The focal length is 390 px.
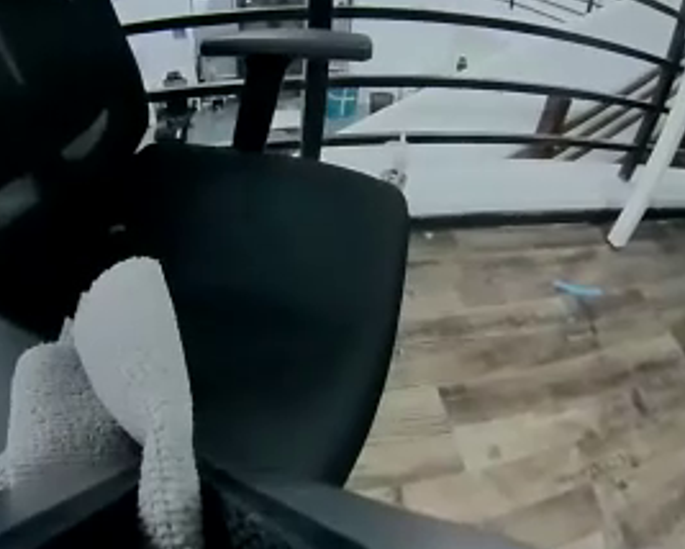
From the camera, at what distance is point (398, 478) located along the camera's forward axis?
2.426ft

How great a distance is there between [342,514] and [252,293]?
1.134 ft

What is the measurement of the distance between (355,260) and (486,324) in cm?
71.0

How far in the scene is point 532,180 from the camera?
148.5cm

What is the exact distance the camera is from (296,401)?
0.334 m

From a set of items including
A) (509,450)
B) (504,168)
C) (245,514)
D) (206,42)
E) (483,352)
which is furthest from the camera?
(504,168)

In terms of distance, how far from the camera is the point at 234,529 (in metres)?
0.076

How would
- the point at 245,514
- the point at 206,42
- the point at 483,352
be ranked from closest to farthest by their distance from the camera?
1. the point at 245,514
2. the point at 206,42
3. the point at 483,352

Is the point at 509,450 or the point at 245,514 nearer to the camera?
the point at 245,514

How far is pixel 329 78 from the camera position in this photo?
3.241 feet

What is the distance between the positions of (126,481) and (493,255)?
1.314 metres

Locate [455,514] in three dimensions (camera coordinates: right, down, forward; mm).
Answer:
(240, 439, 715)

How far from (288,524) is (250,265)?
38.2cm

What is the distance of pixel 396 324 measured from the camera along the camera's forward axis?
1.494ft

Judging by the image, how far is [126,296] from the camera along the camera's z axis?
10.2 cm

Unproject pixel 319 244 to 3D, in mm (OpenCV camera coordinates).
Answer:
(-26, -35, 478)

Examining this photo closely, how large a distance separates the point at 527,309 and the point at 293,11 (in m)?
0.972

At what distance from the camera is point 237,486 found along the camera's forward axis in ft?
0.269

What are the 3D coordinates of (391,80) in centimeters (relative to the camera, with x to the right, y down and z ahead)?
(15.7, -51.4, 104.9)

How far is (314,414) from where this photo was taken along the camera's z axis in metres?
0.332

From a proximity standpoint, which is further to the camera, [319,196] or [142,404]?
[319,196]

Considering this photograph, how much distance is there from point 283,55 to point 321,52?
0.176 ft

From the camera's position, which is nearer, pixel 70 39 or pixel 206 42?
pixel 70 39
